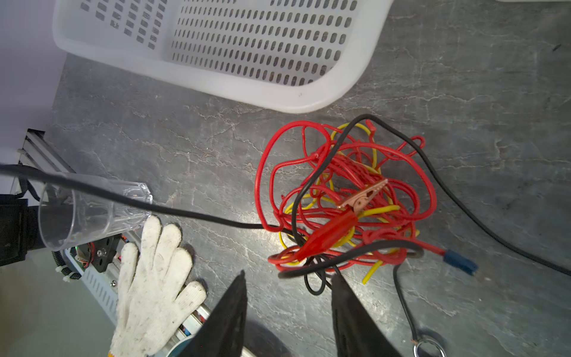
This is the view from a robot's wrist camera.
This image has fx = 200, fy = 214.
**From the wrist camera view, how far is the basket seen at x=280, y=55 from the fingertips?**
0.215 meters

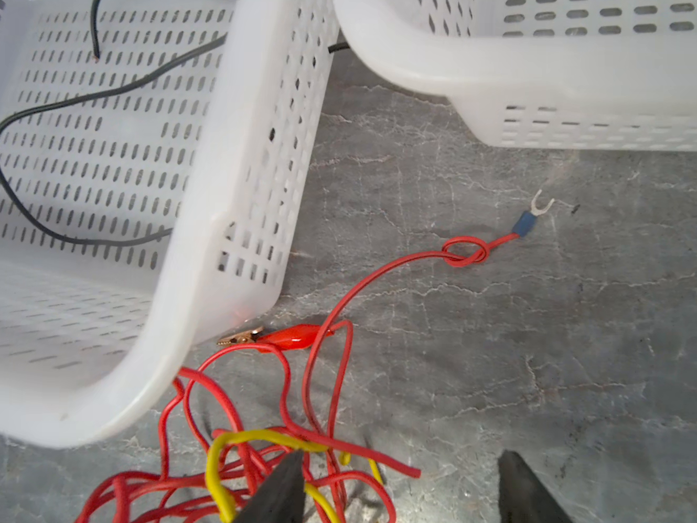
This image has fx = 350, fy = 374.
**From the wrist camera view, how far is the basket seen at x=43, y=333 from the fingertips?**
0.143 meters

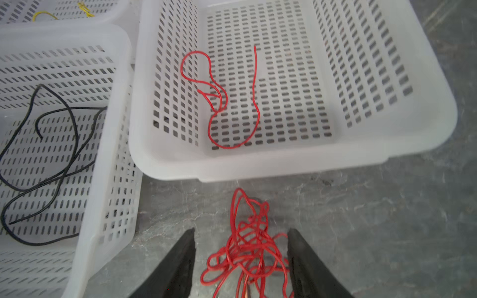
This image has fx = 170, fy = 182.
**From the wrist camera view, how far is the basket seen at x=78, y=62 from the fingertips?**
0.284 meters

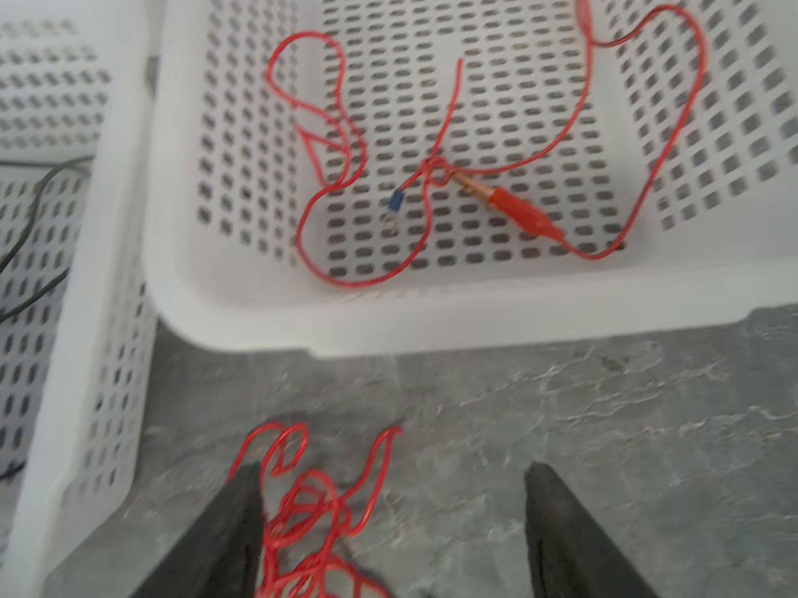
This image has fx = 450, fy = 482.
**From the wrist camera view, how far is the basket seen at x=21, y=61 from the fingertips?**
0.282 meters

